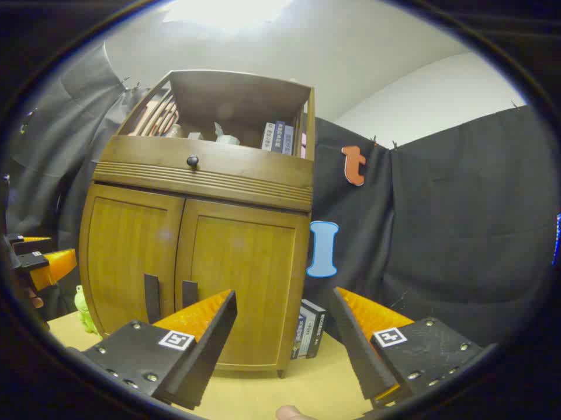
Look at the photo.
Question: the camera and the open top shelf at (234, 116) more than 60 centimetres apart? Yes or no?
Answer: Yes

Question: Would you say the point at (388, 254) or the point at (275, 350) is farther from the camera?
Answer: The point at (388, 254)

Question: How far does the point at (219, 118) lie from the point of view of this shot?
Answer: Approximately 85.9 centimetres

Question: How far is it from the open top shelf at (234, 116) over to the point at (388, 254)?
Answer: Approximately 116.6 centimetres

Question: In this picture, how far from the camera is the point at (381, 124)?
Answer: Approximately 130.9 centimetres

